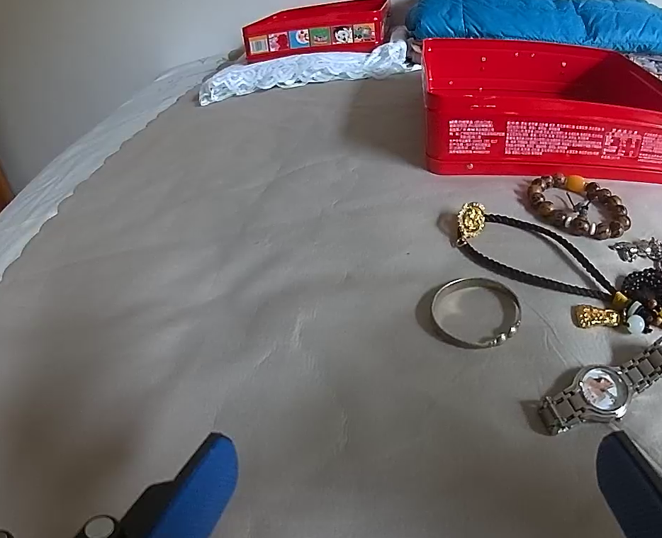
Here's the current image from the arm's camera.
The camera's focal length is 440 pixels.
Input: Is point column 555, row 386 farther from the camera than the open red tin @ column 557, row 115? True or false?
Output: False
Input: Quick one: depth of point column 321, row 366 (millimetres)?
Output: Around 221 millimetres
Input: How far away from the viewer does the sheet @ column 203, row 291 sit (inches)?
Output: Around 11.2 inches
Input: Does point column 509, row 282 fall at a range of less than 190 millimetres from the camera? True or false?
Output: False
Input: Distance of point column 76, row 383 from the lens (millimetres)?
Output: Around 245 millimetres
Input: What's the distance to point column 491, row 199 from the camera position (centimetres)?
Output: Around 30.5 centimetres
